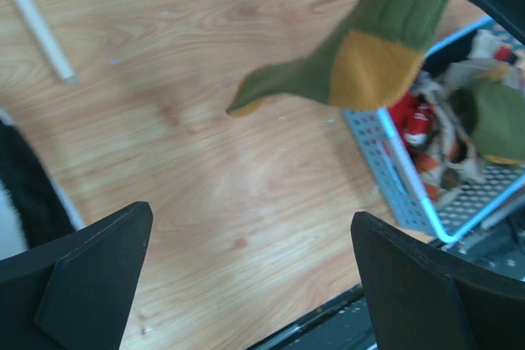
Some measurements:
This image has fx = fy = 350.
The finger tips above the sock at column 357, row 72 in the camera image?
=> no
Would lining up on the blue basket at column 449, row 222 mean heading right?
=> yes
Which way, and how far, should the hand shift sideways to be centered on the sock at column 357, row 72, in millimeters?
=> right 53 millimeters
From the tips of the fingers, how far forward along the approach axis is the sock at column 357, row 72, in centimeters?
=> 7.0 centimeters
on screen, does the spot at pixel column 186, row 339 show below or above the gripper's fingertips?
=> below
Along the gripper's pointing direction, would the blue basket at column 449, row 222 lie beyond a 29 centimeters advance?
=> no
